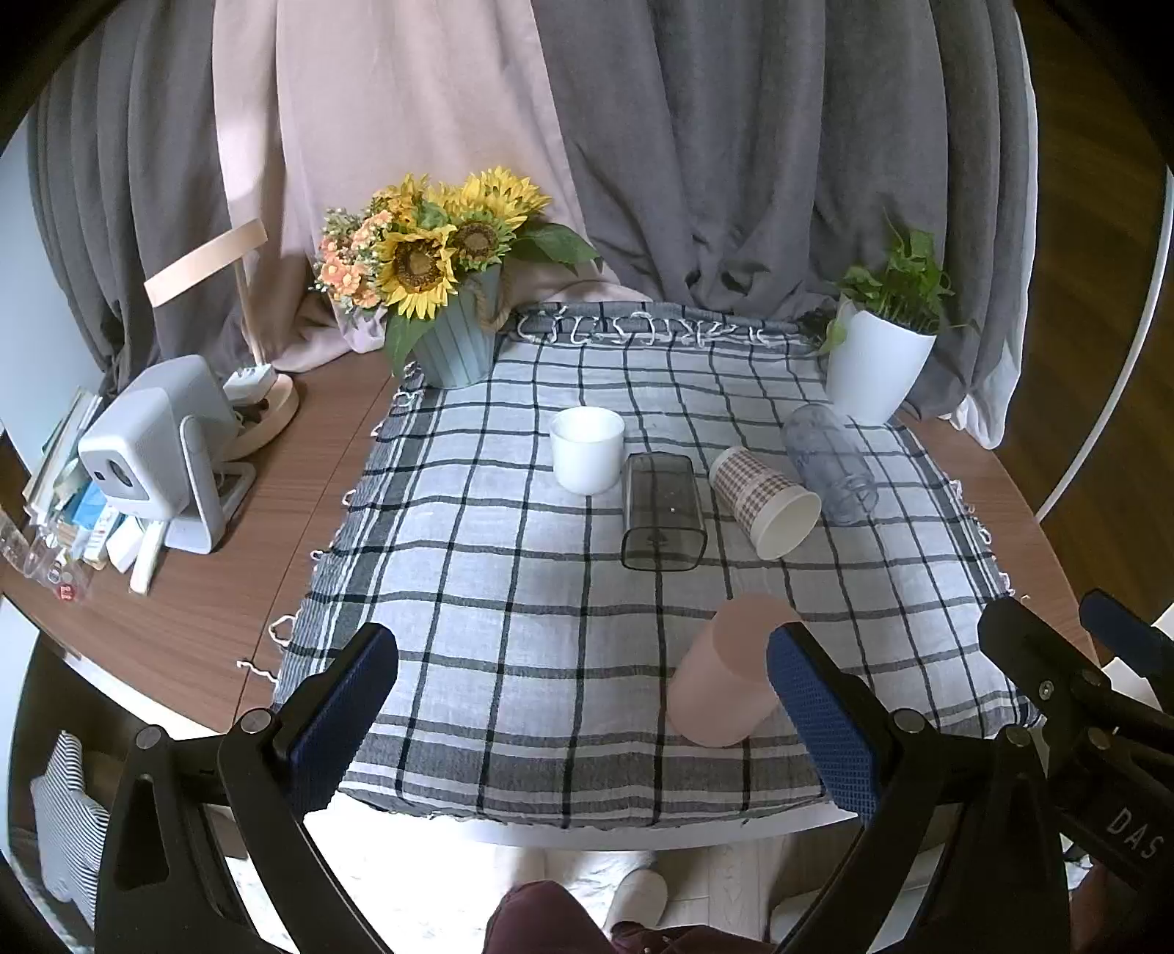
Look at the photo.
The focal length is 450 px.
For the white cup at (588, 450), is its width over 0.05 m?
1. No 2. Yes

2

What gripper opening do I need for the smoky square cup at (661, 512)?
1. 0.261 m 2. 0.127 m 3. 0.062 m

3

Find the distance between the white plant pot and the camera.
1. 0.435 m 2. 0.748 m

1

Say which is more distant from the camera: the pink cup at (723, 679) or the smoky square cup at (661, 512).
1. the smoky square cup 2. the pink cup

1

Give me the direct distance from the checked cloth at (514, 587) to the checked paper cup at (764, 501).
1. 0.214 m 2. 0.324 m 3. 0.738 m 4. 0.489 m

1

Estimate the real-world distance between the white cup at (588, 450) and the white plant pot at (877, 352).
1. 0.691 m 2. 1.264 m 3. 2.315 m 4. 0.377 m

4

